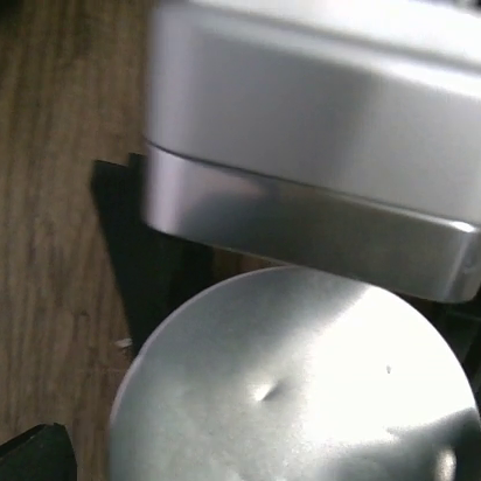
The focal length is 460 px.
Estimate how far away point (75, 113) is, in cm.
18.2
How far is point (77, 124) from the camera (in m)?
0.181
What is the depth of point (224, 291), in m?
0.101
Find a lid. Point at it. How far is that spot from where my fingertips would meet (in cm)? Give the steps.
Where the fingertips would meet: pixel (285, 450), depth ≈ 9.5 cm
Lid: pixel (295, 426), depth ≈ 9.6 cm
Forward = object depth − fingertip depth = 9.6 − 9.5 = 0.1 cm
Right of the fingertips ≈ 0.2 cm
Down from the fingertips ≈ -0.5 cm
Distance = √(forward² + right² + down²) = √(0.1² + 0.2² + (-0.5)²) = 0.5 cm
